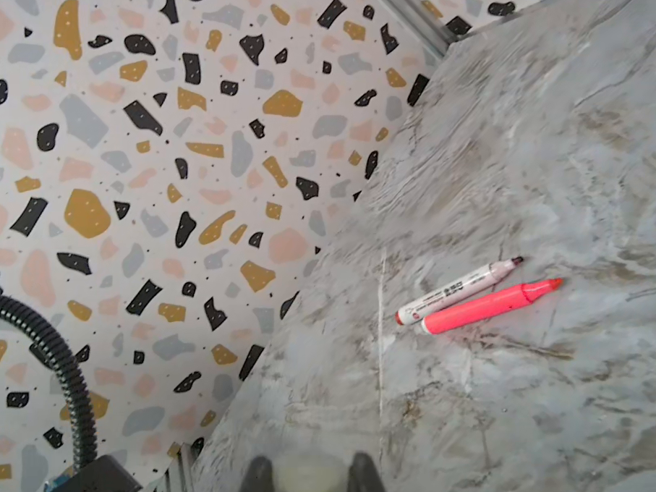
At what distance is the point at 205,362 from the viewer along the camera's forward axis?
744 mm

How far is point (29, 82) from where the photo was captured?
2.059 ft

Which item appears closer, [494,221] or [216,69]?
[494,221]

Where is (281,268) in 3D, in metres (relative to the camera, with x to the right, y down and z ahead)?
(-0.074, 0.031, 0.770)

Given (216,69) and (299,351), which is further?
(216,69)

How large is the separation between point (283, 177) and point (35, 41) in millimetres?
384

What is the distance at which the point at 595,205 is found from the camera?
363mm

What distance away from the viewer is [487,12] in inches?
27.94

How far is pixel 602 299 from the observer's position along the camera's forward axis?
0.320 meters

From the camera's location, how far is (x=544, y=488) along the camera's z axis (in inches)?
11.37

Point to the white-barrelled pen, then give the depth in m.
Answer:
(453, 290), 0.415 m

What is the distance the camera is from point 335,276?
0.647m

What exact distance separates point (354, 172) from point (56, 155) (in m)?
0.441

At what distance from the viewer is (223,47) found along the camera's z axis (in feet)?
2.314

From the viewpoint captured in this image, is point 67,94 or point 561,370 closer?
point 561,370

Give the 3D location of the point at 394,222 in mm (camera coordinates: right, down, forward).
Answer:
(80, -28, 593)

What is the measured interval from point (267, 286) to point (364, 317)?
0.266 metres

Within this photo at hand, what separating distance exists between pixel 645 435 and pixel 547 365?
0.071 meters
